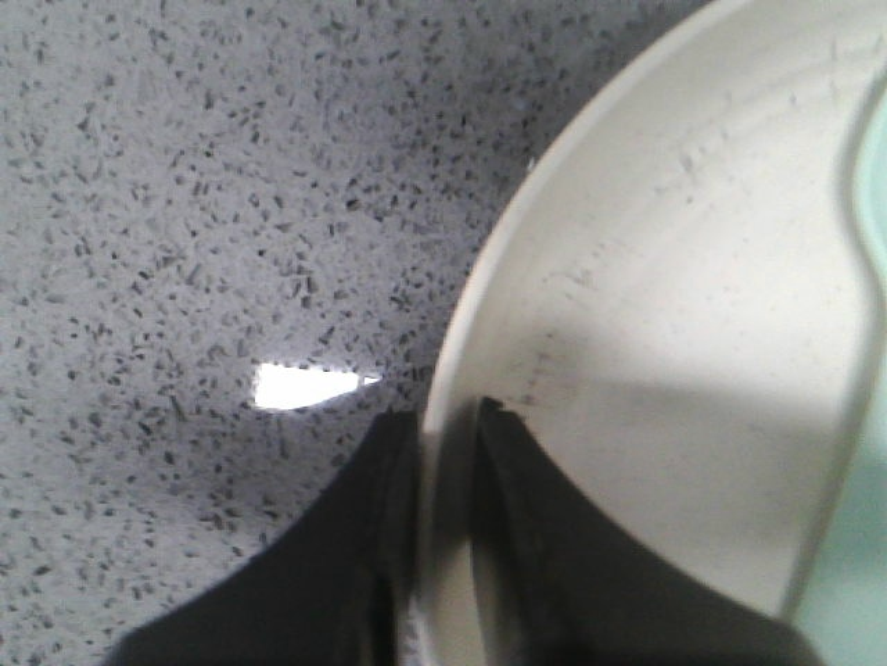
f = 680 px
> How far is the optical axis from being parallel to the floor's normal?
7°
